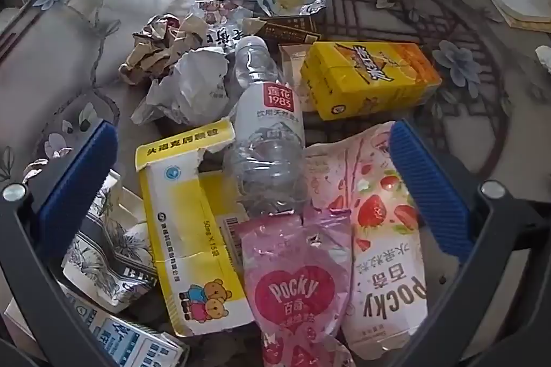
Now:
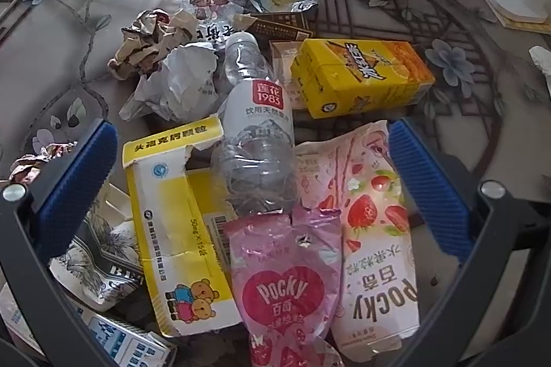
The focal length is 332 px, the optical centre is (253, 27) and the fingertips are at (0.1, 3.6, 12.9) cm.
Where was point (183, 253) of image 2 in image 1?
[196, 254]
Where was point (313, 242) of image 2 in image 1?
[323, 242]
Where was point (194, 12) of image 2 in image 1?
[204, 16]
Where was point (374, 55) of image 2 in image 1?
[382, 56]
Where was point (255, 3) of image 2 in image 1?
[263, 7]
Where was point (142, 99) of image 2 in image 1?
[154, 103]
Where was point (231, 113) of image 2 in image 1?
[242, 116]
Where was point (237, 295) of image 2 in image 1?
[250, 294]
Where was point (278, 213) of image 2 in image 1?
[289, 213]
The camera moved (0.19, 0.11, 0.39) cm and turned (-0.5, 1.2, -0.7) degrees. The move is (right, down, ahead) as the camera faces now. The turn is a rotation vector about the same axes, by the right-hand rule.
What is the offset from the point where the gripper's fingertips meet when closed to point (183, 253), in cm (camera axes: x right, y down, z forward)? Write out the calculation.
Match in image 1: (196, 254)
Lens distortion: too large to triangulate
Depth ≈ 14.9 cm
Right of the camera ≈ -3.9 cm
Down from the camera ≈ 12.6 cm
From the fingertips = (right, down, depth) - fingertips = (-3.9, 12.6, 14.9) - (0.1, 3.6, 12.9) = (-4.0, 9.0, 2.0) cm
Between the fingers? no
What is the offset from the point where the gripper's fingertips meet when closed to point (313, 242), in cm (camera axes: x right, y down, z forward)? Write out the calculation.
Match in image 1: (323, 242)
Lens distortion: too large to triangulate
Depth ≈ 16.1 cm
Right of the camera ≈ 3.5 cm
Down from the camera ≈ 12.6 cm
From the fingertips = (right, down, depth) - fingertips = (3.5, 12.6, 16.1) - (0.1, 3.6, 12.9) = (3.4, 9.0, 3.2) cm
Between the fingers? no
